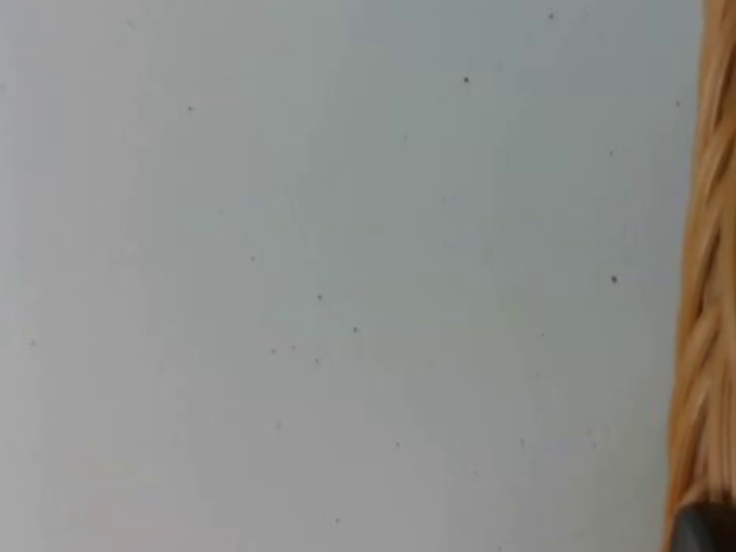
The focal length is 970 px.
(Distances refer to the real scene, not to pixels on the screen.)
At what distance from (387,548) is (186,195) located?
0.271 ft

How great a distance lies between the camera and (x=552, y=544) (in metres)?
0.208

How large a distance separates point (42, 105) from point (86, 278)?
0.035m

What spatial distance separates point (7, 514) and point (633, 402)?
0.129 m

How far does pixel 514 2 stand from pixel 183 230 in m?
0.091

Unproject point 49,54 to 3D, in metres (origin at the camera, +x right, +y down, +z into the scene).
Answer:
(-0.062, -0.043, 0.197)

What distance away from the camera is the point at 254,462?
0.195 m

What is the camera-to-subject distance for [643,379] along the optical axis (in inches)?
8.42

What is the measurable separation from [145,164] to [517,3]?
9.0cm

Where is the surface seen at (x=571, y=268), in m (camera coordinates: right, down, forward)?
(0.045, -0.002, 0.215)

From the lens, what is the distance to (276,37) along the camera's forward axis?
21.0cm

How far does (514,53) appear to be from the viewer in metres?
0.219

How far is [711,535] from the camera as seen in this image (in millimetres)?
101

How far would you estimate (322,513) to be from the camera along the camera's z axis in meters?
0.197

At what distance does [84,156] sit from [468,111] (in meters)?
0.082

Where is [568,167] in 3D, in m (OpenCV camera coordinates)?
(0.045, -0.024, 0.217)

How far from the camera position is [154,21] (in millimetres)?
203

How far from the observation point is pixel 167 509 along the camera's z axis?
18.9 cm
